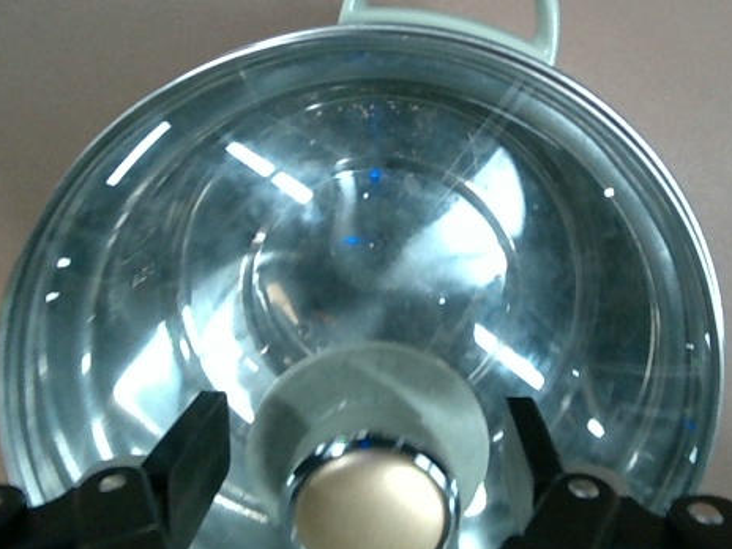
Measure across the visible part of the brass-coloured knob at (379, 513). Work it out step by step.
True span ~ 4.1 cm
Edge pixels: (292, 513), (450, 513)
Span in pixels = 450 - 292 = 158 px
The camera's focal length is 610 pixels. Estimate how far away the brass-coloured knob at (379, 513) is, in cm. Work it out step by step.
Depth = focal length * true span / span in pixels = 610 * 4.1 / 158 = 15.8 cm
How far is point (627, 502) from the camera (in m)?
0.114
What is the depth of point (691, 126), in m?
0.326
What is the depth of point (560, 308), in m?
0.280
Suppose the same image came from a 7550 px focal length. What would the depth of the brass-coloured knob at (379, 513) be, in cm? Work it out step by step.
Depth = focal length * true span / span in pixels = 7550 * 4.1 / 158 = 195.9 cm
